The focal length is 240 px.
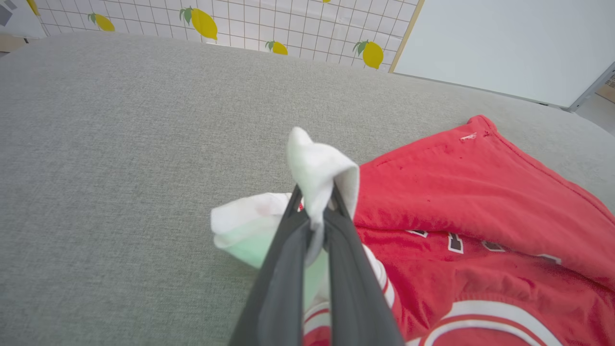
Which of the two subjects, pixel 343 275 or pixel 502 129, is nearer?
pixel 343 275

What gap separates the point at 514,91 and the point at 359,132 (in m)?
1.41

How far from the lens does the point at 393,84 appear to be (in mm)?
357

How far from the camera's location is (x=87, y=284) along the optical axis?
12.6 centimetres

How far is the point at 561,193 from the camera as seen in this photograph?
0.794ft

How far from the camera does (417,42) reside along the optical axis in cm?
99.3

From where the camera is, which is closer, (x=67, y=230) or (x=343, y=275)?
(x=343, y=275)

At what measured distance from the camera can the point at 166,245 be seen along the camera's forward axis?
0.15 meters

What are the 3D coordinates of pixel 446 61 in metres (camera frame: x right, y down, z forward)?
(0.643, -0.471, 1.056)

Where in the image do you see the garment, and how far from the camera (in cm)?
(480, 191), 21.0 cm

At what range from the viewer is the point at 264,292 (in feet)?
0.18

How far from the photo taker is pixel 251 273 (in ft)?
0.48

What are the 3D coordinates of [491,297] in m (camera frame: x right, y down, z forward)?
(0.122, 0.089, 0.148)

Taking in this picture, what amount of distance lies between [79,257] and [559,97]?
74.06 inches

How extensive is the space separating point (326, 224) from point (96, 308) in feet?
0.47

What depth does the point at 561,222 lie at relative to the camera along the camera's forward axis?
0.19 meters

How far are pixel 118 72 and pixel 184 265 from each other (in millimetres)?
246

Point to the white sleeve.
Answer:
(317, 158)
